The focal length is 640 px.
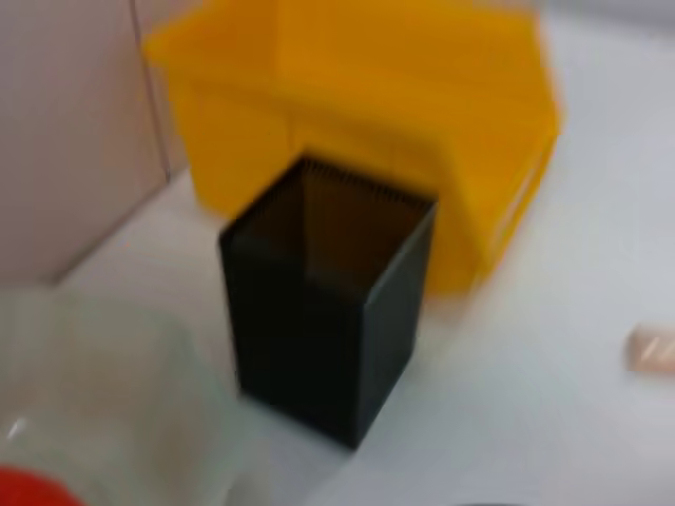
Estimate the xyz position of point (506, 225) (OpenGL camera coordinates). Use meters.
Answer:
(0.099, 0.017, -0.361)

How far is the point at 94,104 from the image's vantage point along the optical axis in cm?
37.9

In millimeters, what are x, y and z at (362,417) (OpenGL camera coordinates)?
(15, -77, -303)

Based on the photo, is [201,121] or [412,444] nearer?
[412,444]

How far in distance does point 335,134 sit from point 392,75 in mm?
128

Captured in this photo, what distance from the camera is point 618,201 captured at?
440mm

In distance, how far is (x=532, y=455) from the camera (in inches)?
12.34

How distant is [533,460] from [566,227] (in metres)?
0.17

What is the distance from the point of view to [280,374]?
12.35 inches

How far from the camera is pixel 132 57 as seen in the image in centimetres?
39.5

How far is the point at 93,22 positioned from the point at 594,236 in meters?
0.33

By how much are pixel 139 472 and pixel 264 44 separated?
0.29 metres

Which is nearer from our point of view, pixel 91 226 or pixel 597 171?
pixel 91 226

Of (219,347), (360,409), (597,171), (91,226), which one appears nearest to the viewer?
(360,409)

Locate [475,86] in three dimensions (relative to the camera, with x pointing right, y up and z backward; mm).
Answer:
(94, 110, -420)

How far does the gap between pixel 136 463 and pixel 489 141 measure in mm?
289

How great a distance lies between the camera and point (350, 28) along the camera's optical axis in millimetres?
436

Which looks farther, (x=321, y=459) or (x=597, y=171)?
(x=597, y=171)

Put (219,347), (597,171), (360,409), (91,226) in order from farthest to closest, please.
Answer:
(597,171)
(91,226)
(219,347)
(360,409)

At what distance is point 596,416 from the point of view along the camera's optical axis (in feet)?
1.07

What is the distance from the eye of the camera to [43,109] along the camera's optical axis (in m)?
0.35

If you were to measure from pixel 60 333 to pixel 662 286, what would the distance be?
1.107 ft

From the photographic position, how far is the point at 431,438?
0.32 meters
